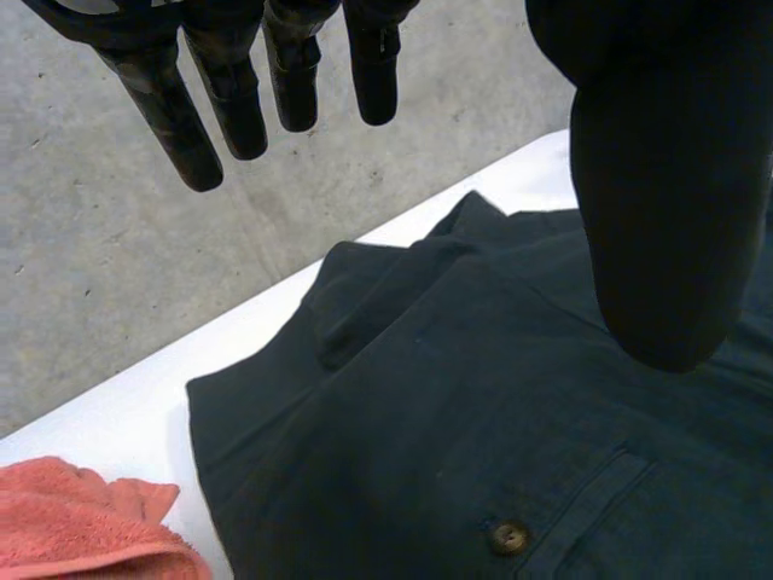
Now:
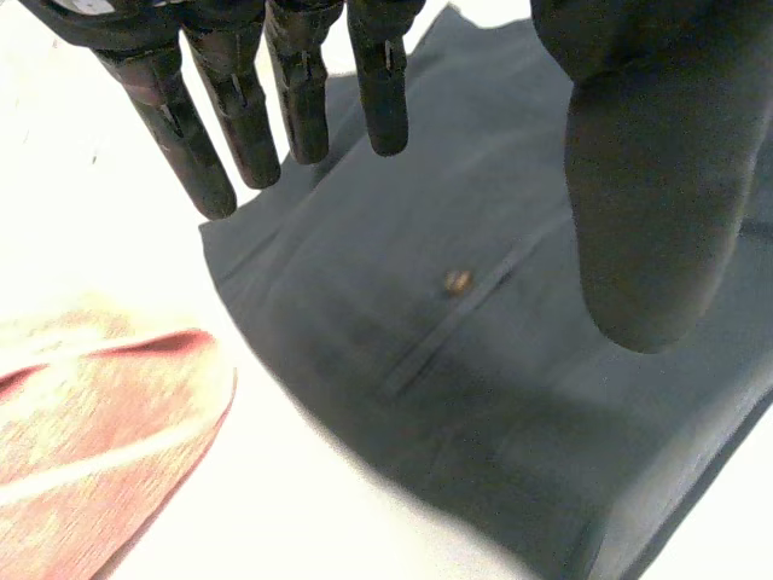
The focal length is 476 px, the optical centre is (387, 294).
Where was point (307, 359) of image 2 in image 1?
out of view
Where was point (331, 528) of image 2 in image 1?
out of view
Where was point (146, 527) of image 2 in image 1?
out of view
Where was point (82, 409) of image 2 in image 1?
out of view
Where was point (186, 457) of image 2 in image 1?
out of view
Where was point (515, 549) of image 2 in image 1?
out of view
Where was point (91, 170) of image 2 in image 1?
[78, 304]
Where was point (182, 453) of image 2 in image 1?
out of view
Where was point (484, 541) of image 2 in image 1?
out of view
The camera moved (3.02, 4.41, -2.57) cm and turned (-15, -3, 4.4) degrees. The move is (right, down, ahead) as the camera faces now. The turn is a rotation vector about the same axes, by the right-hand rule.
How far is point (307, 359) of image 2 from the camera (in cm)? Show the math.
Same point in image 1: out of view, so can't triangulate
Depth ≈ 25.5 cm
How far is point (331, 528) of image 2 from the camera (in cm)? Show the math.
Same point in image 1: out of view, so can't triangulate
Depth ≈ 18.2 cm
